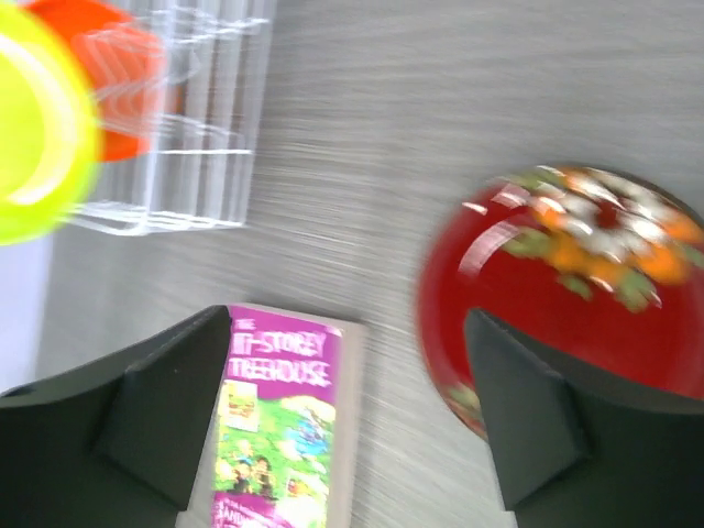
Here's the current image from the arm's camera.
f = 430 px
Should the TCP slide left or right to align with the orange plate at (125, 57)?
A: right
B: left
B: left
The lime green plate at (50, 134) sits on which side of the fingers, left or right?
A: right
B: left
B: left
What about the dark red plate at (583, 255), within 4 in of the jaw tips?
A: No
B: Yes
A: No
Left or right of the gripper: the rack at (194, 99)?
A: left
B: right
A: left
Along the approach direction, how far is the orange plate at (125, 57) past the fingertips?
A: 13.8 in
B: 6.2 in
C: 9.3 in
A: 13.8 in
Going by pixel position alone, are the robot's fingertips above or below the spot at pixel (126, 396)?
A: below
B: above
B: above
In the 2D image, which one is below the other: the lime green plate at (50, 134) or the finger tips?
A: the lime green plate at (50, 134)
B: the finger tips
B: the finger tips
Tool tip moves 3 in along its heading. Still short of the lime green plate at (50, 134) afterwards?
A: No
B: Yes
B: Yes
